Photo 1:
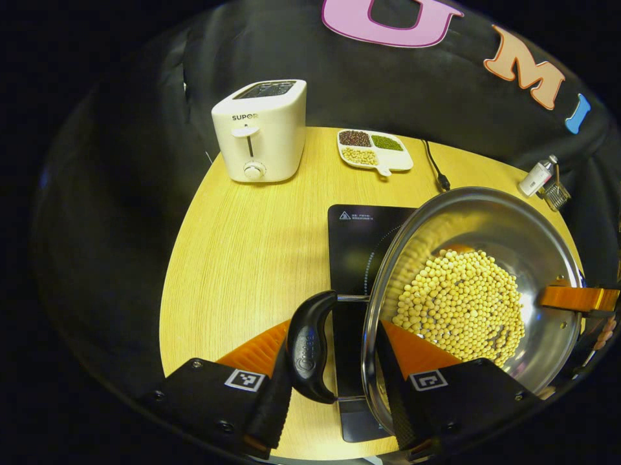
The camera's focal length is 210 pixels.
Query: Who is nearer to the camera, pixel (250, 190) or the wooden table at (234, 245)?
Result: wooden table at (234, 245)
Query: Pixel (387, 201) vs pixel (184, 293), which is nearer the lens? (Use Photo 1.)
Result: pixel (184, 293)
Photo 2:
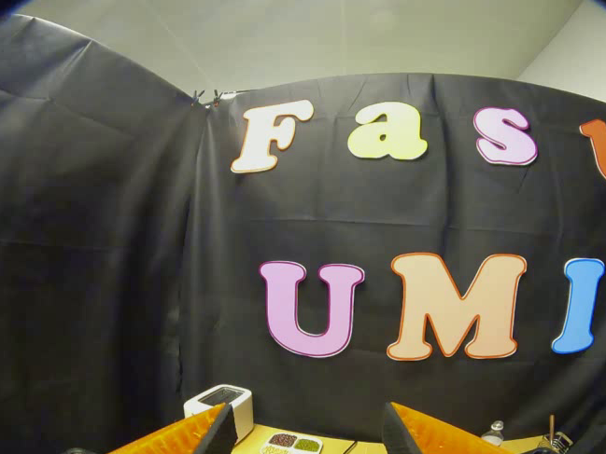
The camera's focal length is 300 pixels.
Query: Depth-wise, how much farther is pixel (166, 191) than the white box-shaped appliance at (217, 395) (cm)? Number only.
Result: 26.3
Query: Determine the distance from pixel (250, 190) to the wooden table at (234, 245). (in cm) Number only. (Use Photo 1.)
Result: 10.9
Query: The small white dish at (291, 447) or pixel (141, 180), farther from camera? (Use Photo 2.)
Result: pixel (141, 180)
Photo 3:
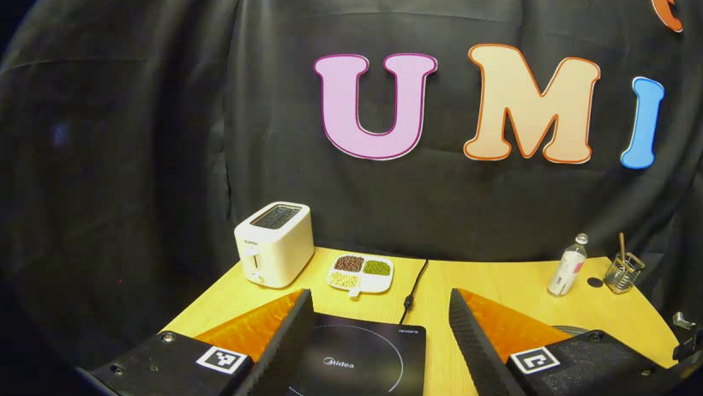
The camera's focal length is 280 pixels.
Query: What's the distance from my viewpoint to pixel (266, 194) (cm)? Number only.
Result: 76.7
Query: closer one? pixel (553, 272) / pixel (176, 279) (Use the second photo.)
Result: pixel (553, 272)
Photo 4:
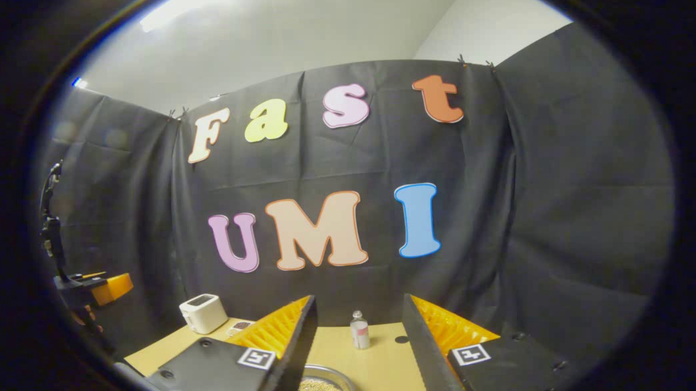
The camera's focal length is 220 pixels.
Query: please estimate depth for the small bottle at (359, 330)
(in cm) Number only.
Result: 57.6
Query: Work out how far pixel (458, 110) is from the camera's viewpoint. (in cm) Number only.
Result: 77.7
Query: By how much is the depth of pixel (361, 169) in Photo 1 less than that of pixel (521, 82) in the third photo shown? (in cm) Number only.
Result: 9.2
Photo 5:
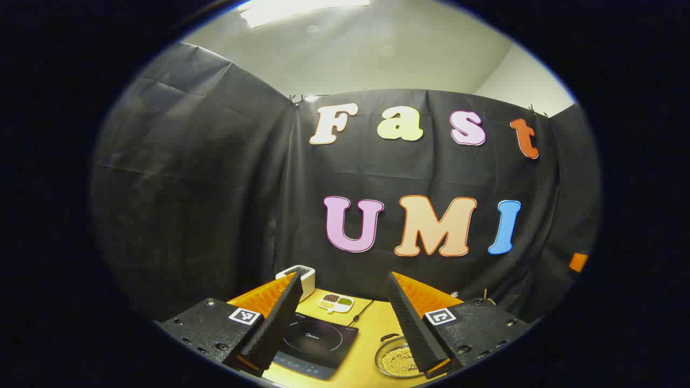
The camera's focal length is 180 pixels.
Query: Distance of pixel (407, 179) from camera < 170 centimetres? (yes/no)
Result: yes
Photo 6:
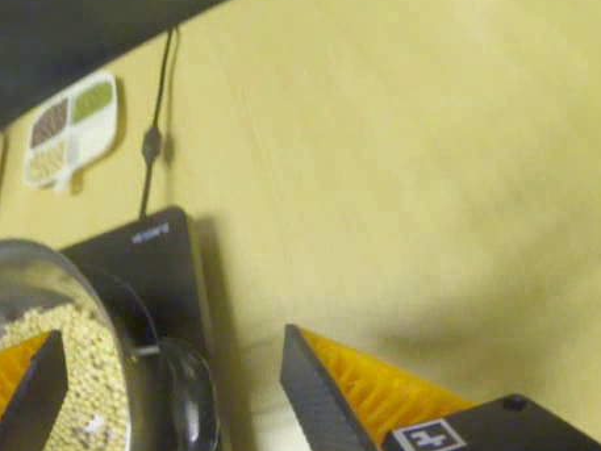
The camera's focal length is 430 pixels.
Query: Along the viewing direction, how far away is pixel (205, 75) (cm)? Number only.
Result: 44.5
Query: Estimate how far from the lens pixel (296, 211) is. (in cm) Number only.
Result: 34.7
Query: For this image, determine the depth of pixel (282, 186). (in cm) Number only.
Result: 36.0
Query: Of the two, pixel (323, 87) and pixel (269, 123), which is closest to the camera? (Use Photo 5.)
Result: pixel (269, 123)
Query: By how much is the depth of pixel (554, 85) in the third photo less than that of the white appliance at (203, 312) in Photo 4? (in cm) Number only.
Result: 21.0
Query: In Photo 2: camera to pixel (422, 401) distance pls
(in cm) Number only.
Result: 57.8
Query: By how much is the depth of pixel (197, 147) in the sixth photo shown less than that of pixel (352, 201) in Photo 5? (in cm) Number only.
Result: 36.6
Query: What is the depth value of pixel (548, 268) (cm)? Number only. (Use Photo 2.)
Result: 54.5
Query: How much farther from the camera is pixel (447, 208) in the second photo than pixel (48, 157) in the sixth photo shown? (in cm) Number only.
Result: 22.4
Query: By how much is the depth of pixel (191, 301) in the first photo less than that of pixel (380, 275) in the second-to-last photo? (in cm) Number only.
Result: 48.1
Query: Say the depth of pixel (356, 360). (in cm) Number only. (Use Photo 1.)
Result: 15.1
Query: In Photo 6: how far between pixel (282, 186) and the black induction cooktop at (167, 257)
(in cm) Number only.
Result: 12.1
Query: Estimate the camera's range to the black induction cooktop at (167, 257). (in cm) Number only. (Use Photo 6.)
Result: 29.9
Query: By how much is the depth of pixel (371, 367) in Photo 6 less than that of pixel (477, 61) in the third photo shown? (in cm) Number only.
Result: 33.2
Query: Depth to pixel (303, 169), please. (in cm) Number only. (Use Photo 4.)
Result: 81.6
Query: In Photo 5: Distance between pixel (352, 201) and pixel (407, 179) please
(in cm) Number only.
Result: 26.5
